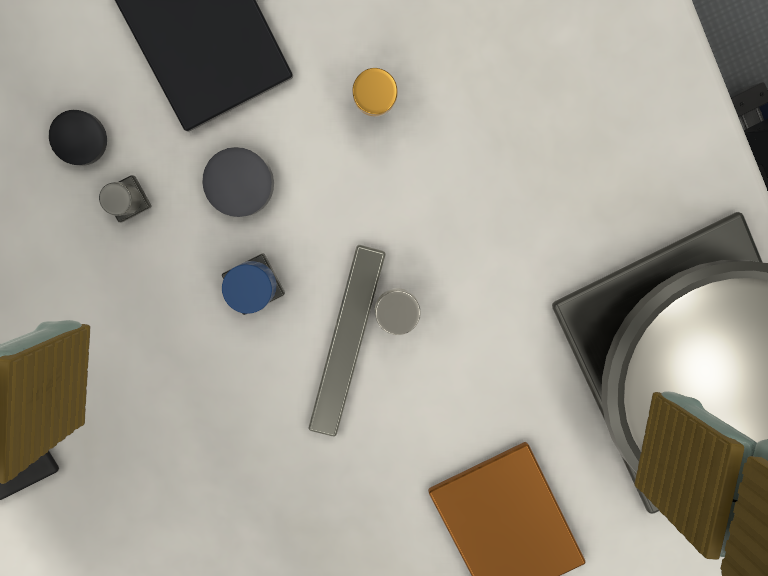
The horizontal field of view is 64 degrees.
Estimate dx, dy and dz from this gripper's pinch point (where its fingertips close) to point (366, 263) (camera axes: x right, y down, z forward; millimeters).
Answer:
(-11, -58, 326)

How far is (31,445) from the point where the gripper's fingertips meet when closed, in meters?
0.095

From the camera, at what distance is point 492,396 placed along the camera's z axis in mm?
551

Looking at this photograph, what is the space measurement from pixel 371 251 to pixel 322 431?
16.4 cm

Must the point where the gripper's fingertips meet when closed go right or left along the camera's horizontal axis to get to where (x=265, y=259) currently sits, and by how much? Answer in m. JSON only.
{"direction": "left", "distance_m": 0.095}

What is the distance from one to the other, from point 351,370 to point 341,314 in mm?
50

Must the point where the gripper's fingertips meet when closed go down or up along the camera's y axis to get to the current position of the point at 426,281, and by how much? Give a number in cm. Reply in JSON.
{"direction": "up", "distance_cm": 4.3}

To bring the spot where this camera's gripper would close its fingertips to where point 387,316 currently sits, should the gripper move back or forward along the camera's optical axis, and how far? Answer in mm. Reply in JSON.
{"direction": "forward", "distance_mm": 294}

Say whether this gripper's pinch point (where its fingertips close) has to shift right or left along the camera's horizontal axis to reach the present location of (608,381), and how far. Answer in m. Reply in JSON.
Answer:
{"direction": "right", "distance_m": 0.179}

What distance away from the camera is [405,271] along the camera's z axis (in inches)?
20.98

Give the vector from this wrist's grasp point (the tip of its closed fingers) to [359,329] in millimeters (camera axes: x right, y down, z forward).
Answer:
(-17, -2, 334)

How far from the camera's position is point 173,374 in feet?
1.771

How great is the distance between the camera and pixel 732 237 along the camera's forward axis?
52.7 centimetres

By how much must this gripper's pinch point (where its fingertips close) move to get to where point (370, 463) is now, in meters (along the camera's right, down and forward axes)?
(-0.008, 0.120, 0.360)

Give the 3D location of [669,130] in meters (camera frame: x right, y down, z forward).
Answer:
(0.241, -0.133, 0.522)

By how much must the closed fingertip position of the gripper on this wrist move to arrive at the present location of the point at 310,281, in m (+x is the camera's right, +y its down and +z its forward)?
(-0.059, -0.043, 0.335)

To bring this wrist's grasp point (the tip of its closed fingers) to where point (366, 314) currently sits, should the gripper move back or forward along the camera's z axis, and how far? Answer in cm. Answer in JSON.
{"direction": "forward", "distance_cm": 33.3}

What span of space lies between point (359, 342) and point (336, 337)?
0.020 m

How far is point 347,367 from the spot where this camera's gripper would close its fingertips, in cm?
34.1

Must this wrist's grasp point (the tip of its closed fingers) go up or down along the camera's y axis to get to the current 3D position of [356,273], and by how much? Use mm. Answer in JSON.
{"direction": "up", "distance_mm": 50}
